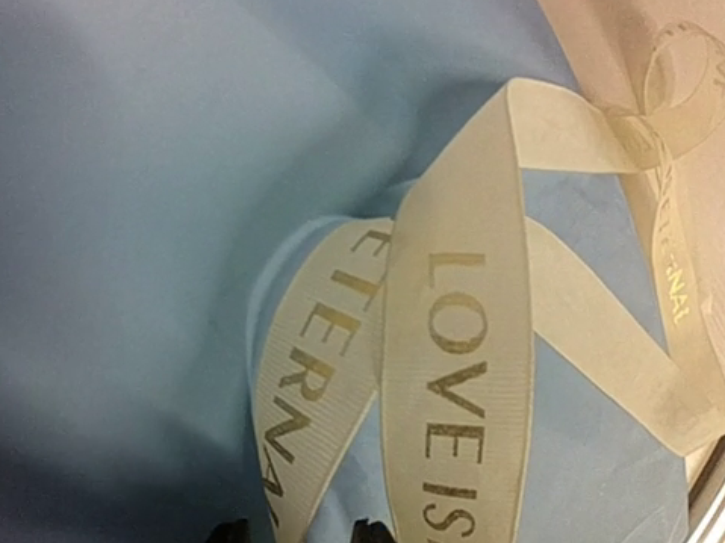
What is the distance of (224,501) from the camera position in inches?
3.45

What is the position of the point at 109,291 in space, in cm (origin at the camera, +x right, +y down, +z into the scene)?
(-4.2, 0.3, 7.9)

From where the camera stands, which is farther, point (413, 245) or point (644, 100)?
point (644, 100)

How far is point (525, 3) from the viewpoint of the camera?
0.140 m

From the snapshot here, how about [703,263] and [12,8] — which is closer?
[12,8]

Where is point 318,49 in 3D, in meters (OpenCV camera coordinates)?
(-0.008, -0.046, 0.100)

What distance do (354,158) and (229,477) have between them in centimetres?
6.7

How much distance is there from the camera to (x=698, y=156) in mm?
208

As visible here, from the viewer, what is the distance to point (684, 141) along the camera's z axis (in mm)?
203

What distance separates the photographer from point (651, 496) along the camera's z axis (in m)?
0.162

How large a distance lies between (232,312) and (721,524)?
0.310 metres

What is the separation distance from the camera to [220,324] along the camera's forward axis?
88 mm

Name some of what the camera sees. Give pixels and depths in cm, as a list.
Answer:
- printed ribbon (456,380): 7.6 cm
- paper (62,229): 7.5 cm

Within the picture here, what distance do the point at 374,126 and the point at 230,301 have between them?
48mm

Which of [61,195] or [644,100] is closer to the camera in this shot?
[61,195]

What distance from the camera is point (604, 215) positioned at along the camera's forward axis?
15.3cm

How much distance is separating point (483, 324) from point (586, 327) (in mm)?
84

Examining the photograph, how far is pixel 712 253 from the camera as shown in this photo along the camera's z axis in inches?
8.48
